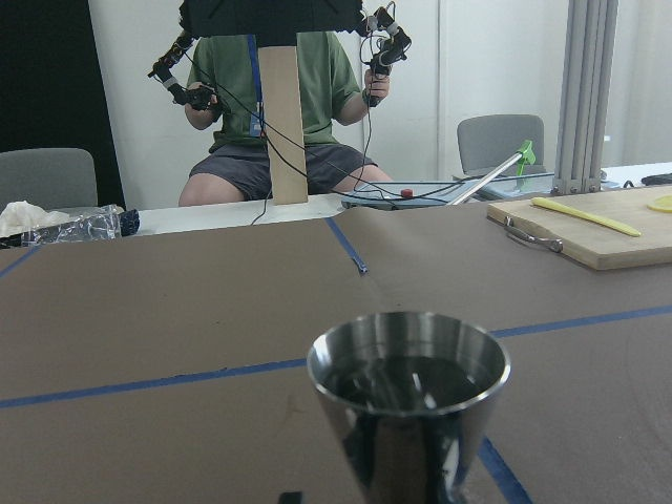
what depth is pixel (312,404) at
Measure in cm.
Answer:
29.5
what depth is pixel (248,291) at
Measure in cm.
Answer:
47.3
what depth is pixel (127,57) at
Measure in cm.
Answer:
229.4
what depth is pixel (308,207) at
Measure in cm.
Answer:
126.7
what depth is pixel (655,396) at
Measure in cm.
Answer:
28.1
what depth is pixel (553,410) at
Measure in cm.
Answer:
27.6
